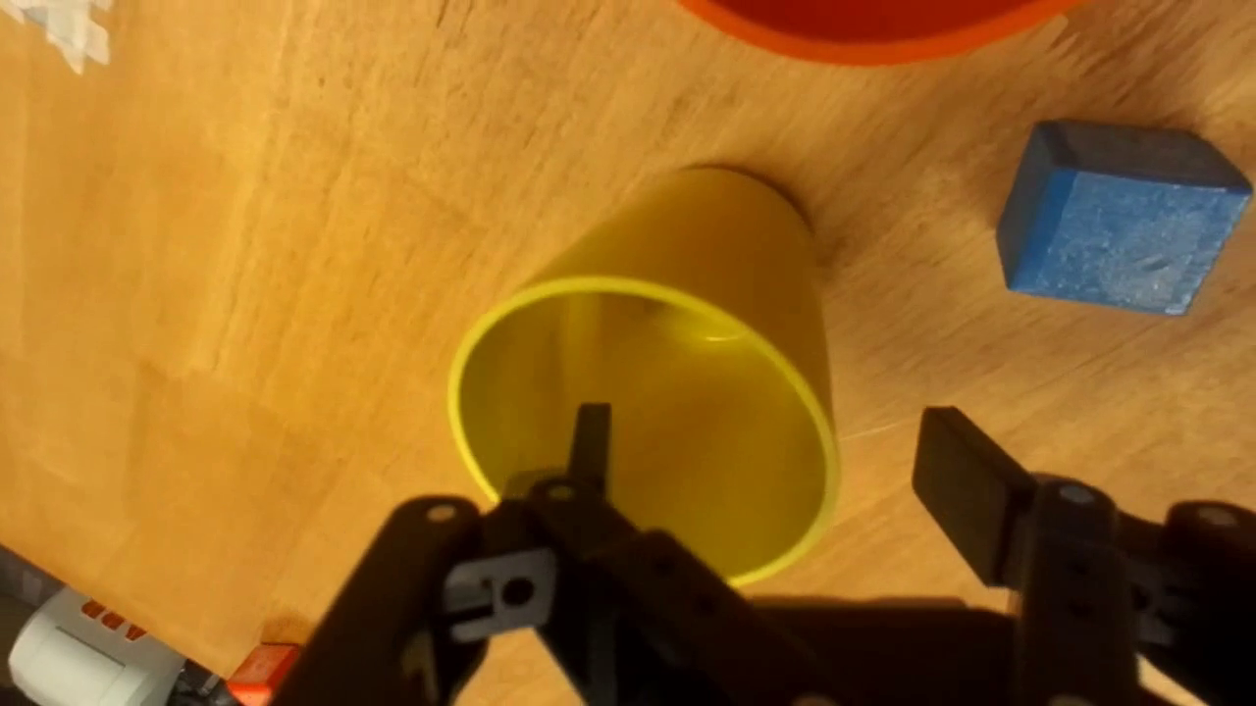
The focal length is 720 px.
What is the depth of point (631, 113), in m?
0.186
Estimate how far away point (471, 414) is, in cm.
14.9
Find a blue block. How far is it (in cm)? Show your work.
Pixel: (1128, 235)
Endpoints: (1109, 306), (1138, 127)
Apparent size = sqrt((1138 - 1109)**2 + (306 - 127)**2) = 181 px
Real size ~ 3.8 cm
Depth = focal length * real size / apparent size = 720 * 3.8 / 181 = 15.1 cm
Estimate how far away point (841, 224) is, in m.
0.187
